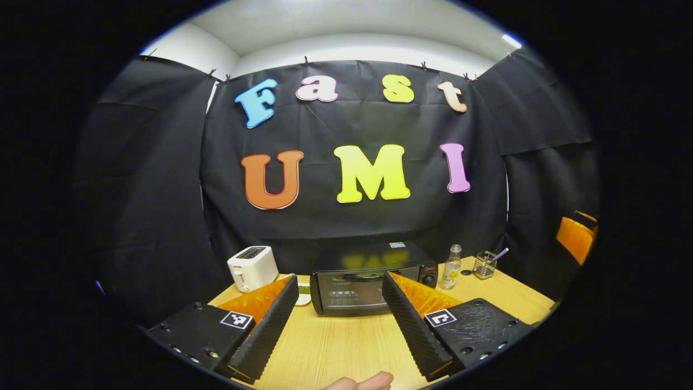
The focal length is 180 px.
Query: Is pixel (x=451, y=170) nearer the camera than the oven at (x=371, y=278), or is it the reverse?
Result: The oven at (x=371, y=278)
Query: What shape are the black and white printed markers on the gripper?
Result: square
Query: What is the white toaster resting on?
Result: the wooden table
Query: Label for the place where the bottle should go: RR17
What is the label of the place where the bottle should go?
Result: RR17
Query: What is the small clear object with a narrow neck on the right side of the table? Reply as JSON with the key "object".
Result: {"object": "bottle"}
